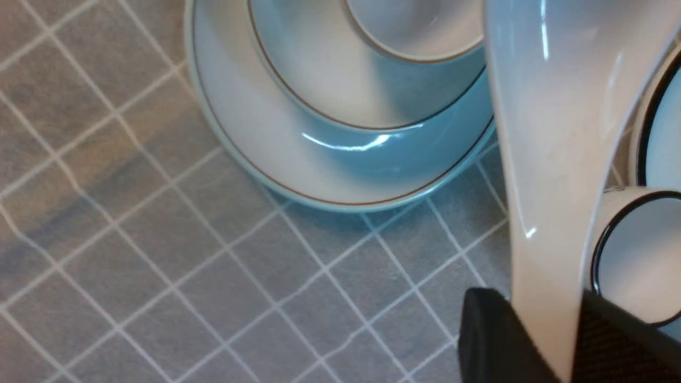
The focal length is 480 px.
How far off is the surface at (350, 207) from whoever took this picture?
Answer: 27.6 centimeters
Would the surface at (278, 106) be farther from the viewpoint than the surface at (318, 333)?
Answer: no
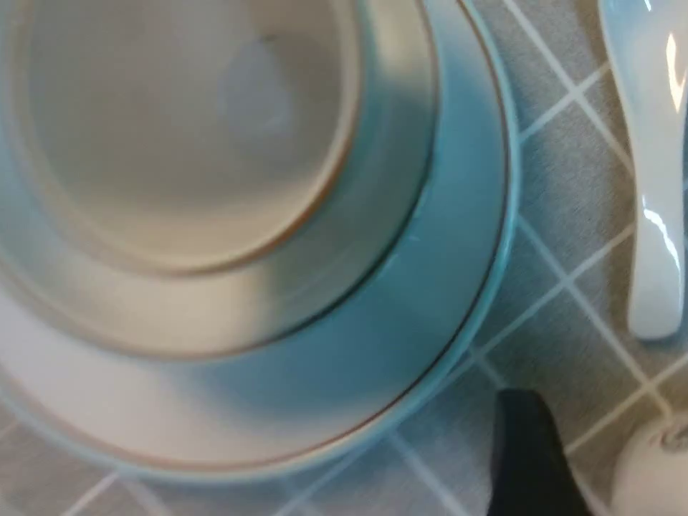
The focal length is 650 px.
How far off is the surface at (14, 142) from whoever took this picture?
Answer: 20.8 centimeters
